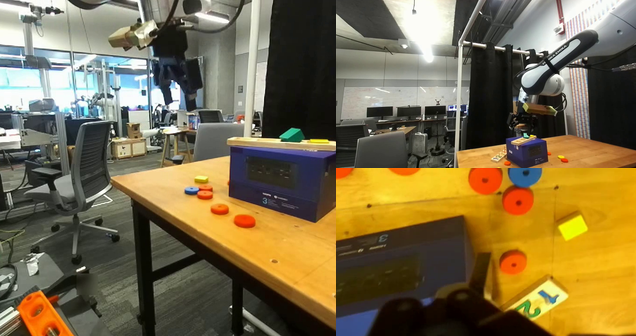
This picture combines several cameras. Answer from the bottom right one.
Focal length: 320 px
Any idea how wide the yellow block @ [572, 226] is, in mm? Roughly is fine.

35 millimetres.

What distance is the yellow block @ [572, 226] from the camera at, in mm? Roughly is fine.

403 millimetres.

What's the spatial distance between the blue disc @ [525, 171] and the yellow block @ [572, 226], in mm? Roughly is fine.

99 millimetres.

